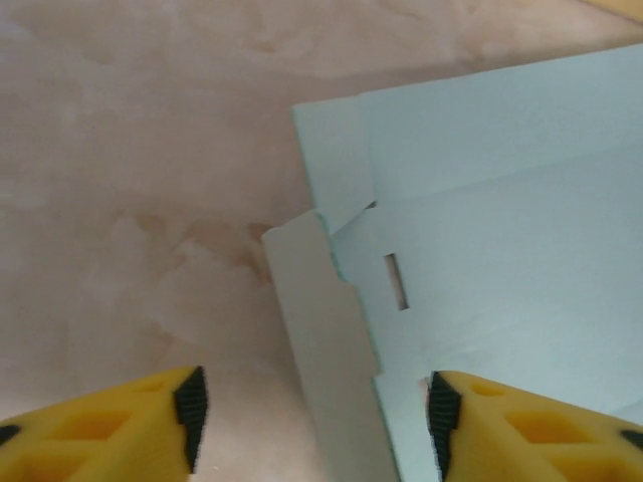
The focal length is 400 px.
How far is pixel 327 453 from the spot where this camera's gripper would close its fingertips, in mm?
49

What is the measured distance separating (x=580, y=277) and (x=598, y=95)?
0.081m

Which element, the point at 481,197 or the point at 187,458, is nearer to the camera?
the point at 187,458

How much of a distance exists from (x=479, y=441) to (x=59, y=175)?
0.138 meters

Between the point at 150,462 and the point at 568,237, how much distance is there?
165mm

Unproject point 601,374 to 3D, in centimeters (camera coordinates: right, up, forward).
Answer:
(11.3, -5.1, 15.4)

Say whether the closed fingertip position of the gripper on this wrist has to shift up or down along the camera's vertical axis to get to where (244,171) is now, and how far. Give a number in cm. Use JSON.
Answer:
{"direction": "up", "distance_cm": 6.0}

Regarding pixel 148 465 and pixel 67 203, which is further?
pixel 67 203

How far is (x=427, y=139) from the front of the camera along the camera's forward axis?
0.500ft

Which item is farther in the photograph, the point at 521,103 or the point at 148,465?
the point at 521,103

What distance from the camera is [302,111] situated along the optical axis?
10.0 cm

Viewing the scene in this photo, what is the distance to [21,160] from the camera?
12.5cm

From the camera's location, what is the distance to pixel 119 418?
7.0 cm

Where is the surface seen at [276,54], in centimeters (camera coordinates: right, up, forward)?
(-1.4, 7.0, 14.5)

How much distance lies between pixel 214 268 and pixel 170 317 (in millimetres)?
21

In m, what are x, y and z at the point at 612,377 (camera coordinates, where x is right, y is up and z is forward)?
(0.118, -0.053, 0.155)

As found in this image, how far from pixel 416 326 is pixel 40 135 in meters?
0.142

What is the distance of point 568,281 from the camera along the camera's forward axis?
0.513ft

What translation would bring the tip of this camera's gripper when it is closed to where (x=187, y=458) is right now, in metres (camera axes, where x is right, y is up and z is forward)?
(-0.028, -0.011, -0.011)

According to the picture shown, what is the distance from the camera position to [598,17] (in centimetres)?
17.6

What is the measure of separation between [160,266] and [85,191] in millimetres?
34

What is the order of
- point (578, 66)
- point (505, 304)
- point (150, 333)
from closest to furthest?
point (150, 333)
point (505, 304)
point (578, 66)

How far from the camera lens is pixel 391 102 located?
15.1 cm

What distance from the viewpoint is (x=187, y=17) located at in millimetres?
141

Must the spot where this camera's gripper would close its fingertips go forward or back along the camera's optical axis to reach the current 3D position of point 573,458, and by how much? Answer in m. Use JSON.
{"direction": "back", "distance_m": 0.037}

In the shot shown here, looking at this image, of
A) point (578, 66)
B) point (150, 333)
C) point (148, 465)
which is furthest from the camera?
point (578, 66)

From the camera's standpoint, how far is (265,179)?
0.139m
